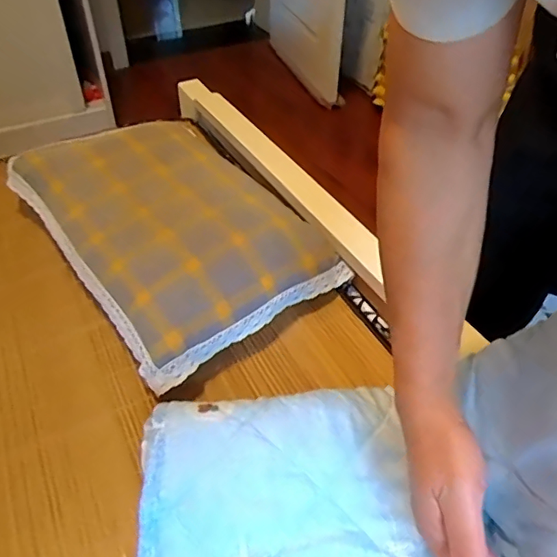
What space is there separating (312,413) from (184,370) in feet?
0.649

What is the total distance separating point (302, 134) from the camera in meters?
2.025

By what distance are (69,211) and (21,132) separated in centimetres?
148.5

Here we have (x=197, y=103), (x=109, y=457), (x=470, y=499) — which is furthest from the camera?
(x=197, y=103)

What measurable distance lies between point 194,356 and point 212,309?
64mm

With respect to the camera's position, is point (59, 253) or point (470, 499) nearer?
point (470, 499)

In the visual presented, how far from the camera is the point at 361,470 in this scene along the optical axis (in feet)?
1.576

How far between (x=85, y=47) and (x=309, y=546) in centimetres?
177.4

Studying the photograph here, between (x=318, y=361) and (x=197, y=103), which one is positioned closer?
(x=318, y=361)

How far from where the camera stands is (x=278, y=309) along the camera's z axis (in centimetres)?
70.5

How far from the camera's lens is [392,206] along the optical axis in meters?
0.413

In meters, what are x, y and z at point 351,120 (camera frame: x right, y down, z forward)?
(0.293, -0.636, 2.096)

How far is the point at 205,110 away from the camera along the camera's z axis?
109.5 centimetres

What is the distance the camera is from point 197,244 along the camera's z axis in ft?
2.400

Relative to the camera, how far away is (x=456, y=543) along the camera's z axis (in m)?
0.347

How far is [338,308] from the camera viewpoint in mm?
755

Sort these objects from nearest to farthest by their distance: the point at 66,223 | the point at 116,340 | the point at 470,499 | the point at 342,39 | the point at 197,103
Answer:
the point at 470,499, the point at 116,340, the point at 66,223, the point at 197,103, the point at 342,39

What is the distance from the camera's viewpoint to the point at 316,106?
207.1cm

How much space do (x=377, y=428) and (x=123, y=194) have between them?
0.535 meters

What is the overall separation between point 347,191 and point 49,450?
5.143 ft

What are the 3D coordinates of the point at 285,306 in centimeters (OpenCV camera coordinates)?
(1.0, 3.9, 71.2)

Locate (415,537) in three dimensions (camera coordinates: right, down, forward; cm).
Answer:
(12.1, 22.7, 45.3)

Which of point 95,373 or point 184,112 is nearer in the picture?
point 95,373
